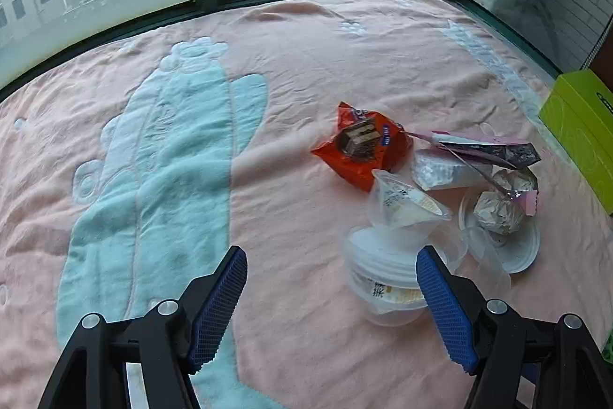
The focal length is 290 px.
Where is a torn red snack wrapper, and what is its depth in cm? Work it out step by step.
Location: (370, 141)
Opposite edges: (337, 131), (396, 166)
Size in pixels = sqrt((396 - 337)^2 + (166 - 131)^2) = 69 px
Physical size: about 6.5 cm
Distance = focal length * physical size / size in pixels = 290 * 6.5 / 69 = 27.3 cm
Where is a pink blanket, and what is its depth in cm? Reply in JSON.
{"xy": [378, 396], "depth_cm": 15.9}
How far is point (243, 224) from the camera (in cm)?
22.5
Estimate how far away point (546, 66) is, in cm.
50.4
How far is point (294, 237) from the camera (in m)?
0.225
